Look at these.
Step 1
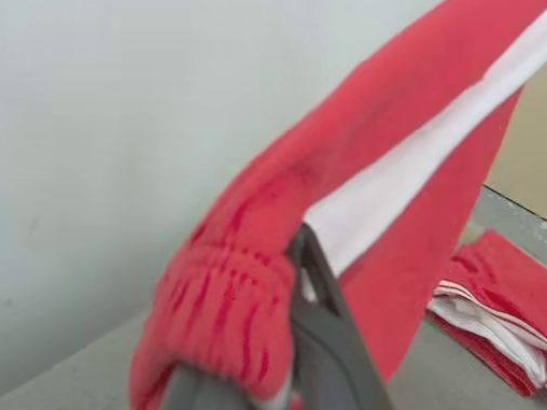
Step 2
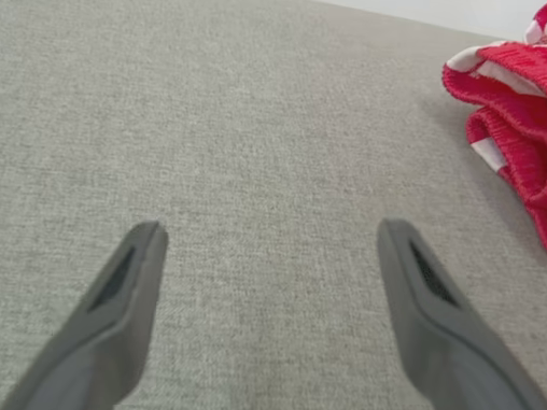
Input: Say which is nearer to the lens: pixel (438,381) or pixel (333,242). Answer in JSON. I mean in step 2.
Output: {"answer": "pixel (438,381)"}
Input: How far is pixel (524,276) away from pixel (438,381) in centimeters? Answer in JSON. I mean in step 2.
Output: {"answer_cm": 15.3}
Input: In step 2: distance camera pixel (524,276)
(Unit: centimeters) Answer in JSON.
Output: {"answer_cm": 21.2}
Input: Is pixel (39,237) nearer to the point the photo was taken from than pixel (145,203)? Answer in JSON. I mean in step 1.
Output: {"answer": true}
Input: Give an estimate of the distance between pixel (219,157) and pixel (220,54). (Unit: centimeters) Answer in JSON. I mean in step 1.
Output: {"answer_cm": 13.8}
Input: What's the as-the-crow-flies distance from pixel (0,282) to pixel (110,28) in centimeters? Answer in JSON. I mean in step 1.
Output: {"answer_cm": 25.7}
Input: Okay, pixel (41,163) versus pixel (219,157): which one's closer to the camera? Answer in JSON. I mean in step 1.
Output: {"answer": "pixel (41,163)"}
